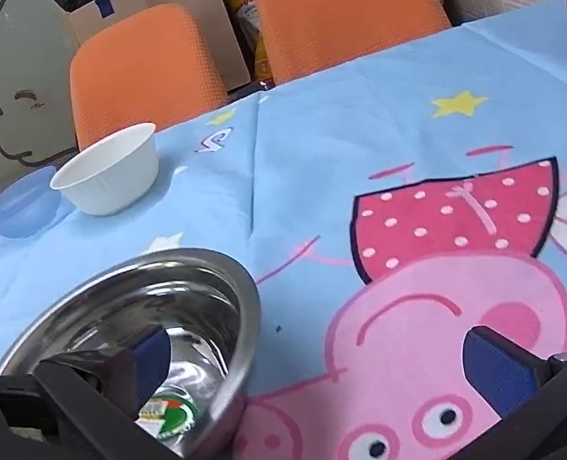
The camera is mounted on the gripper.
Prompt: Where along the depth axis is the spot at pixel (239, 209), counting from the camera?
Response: 36 centimetres

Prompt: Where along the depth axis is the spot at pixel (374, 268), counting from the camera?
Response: 25 centimetres

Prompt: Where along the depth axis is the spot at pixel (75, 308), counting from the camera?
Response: 22 centimetres

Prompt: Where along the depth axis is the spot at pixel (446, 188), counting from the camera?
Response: 28 centimetres

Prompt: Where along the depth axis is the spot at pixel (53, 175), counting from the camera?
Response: 51 centimetres

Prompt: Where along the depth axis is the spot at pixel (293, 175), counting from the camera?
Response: 37 centimetres

